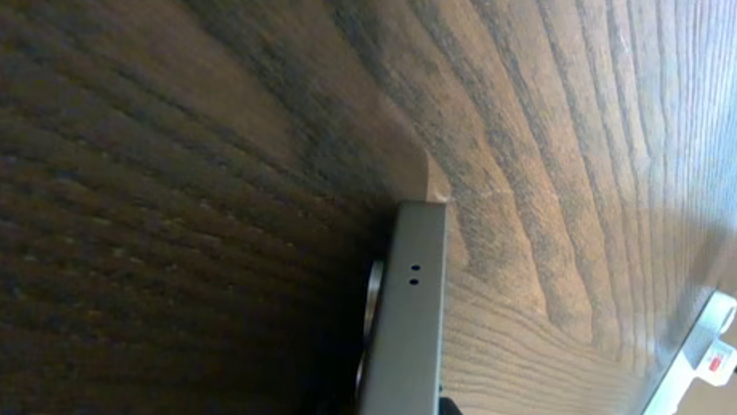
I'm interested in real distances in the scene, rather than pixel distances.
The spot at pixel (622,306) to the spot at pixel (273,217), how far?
~251 mm.
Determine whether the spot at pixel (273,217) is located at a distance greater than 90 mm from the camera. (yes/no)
No.
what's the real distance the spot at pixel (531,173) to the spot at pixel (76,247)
~98 mm.
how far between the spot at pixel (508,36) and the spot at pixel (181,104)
~62 mm.
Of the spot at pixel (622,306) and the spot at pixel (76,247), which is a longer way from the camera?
The spot at pixel (622,306).
